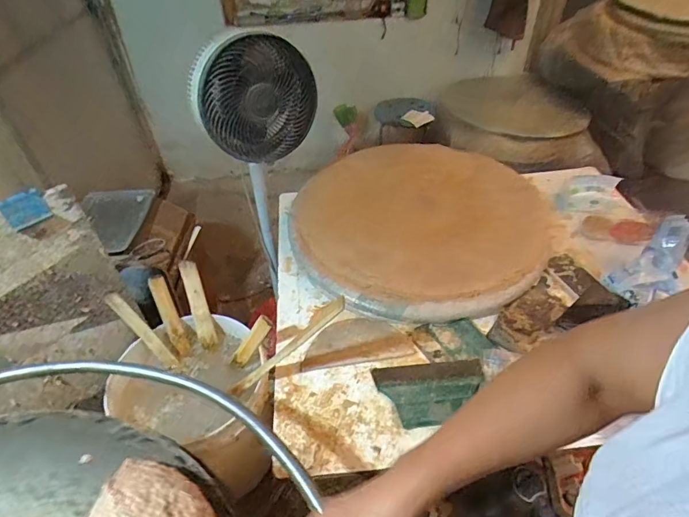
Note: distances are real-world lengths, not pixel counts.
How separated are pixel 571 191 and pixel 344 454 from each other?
88.7 cm

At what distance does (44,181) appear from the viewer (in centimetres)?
136.0

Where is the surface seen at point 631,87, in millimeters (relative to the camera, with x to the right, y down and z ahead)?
(1200, -714, 1774)

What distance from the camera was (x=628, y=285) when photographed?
0.878 m

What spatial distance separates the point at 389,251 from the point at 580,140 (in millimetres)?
1430

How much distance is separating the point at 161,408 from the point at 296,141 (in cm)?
69.8

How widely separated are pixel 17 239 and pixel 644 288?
1218 millimetres

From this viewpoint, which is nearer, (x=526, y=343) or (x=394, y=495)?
(x=394, y=495)

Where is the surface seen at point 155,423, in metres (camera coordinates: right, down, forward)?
(-0.353, 0.308, 0.790)

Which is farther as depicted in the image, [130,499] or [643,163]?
[643,163]

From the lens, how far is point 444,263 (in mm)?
980

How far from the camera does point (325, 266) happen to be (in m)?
0.943

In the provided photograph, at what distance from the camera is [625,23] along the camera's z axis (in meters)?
2.045

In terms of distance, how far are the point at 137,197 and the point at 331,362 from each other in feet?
3.362

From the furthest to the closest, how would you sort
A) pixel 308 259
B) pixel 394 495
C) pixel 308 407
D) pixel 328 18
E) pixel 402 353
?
pixel 328 18 > pixel 308 259 > pixel 402 353 > pixel 308 407 > pixel 394 495

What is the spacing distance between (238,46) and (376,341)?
702 millimetres

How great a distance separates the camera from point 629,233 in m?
0.964

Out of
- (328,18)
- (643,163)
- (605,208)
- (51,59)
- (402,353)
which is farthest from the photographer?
(328,18)

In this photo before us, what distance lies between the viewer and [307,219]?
102.5 centimetres

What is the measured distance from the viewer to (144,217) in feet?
4.748

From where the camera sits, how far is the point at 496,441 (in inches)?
14.58

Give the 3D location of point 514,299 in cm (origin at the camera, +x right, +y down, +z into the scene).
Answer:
(35.7, 8.6, 88.8)

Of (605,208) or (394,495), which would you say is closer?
(394,495)
